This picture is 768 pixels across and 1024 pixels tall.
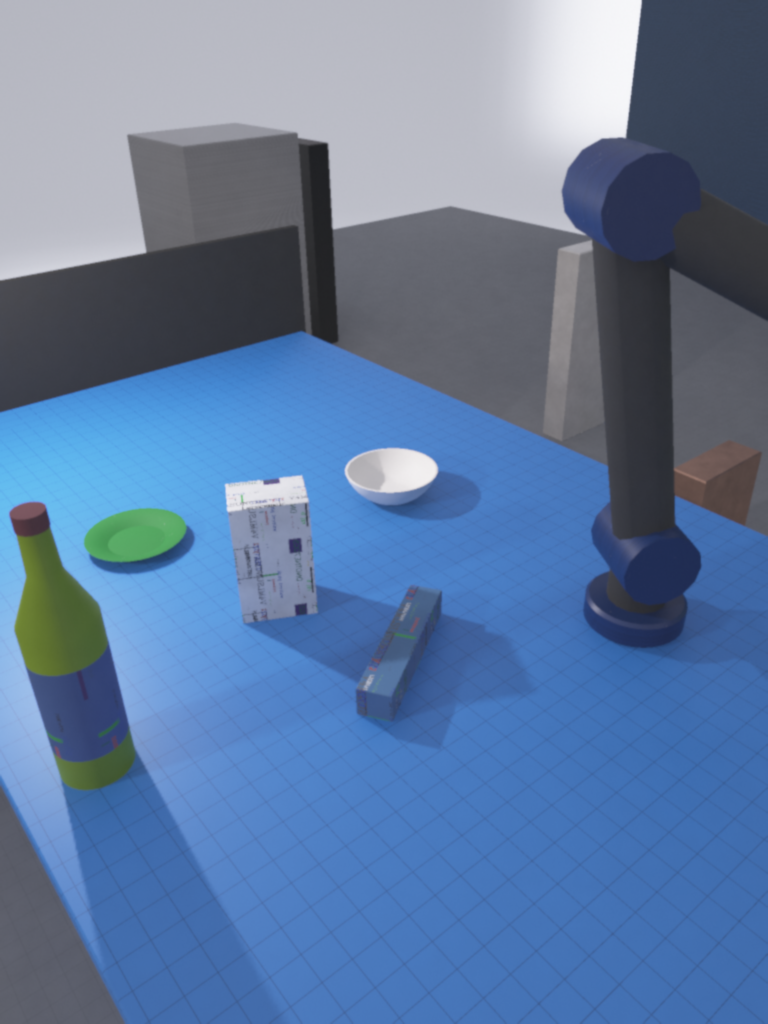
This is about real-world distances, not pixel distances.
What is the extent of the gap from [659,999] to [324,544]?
71.2 cm

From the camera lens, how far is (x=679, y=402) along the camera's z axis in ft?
11.364

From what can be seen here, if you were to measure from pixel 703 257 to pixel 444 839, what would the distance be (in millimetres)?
579

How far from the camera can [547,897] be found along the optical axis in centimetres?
72.5

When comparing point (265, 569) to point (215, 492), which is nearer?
point (265, 569)

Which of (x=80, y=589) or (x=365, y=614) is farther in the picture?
(x=365, y=614)

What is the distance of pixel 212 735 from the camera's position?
89.5 centimetres

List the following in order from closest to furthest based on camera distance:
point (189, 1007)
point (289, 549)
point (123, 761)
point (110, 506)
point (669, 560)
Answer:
point (189, 1007), point (123, 761), point (669, 560), point (289, 549), point (110, 506)

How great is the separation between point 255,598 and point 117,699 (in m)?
0.254

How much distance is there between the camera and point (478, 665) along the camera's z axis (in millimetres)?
980

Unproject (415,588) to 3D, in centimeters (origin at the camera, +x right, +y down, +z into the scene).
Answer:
(3.9, 9.5, 104.9)

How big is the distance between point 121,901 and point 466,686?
413 millimetres

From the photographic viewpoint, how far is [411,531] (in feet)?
4.040

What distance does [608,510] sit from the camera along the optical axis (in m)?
1.007

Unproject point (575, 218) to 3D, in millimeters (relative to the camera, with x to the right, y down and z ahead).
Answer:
(182, -279, 801)

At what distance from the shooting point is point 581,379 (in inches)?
122.01

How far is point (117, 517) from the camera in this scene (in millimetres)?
1256
